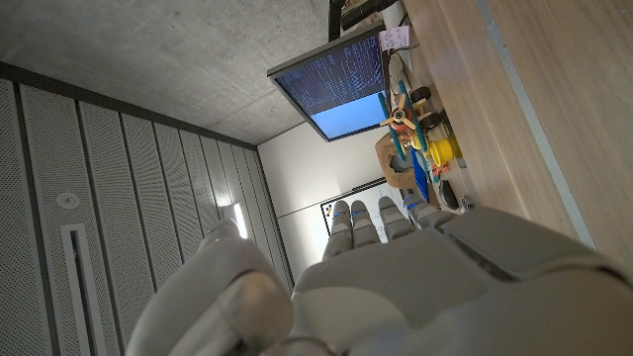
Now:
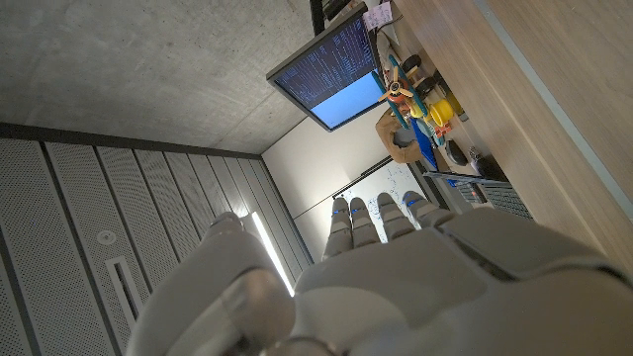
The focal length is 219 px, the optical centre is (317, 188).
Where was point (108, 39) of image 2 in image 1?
out of view
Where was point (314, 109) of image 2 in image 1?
[314, 116]
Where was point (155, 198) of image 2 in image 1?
[133, 168]
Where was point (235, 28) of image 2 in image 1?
[250, 13]
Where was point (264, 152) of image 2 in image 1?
[260, 145]
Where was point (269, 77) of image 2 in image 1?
[270, 74]
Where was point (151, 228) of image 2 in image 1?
[122, 200]
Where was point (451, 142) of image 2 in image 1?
[445, 183]
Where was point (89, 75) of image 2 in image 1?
[81, 25]
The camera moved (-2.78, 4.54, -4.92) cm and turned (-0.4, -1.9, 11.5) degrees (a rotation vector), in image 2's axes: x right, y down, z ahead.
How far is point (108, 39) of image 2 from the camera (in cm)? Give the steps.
In image 1: out of view, so can't triangulate
Depth by eye ≈ 94.3 cm
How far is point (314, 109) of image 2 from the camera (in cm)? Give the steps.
In image 1: (314, 116)
Lens distortion: small
With the camera's turn undone = (314, 116) rotated by (0.4, 1.9, -11.5) degrees = (307, 116)
Shift in x = 307 − 314 = -7 px, too small to triangulate
Depth by eye ≈ 103.1 cm
